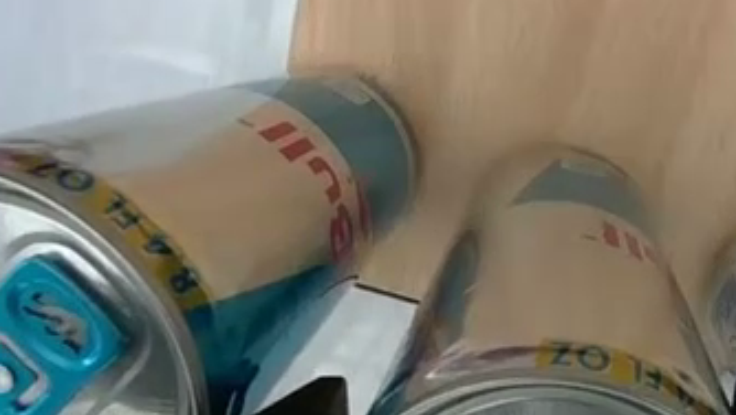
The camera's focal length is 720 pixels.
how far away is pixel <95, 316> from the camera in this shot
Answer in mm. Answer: 84 millimeters.
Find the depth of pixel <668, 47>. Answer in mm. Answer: 186 millimeters.
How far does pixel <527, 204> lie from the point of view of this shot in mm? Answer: 158 millimeters.
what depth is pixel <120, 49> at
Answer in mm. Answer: 275 millimeters.
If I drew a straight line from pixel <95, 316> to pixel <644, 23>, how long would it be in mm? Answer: 158 millimeters.
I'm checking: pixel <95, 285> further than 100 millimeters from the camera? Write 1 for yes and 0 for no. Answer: 0
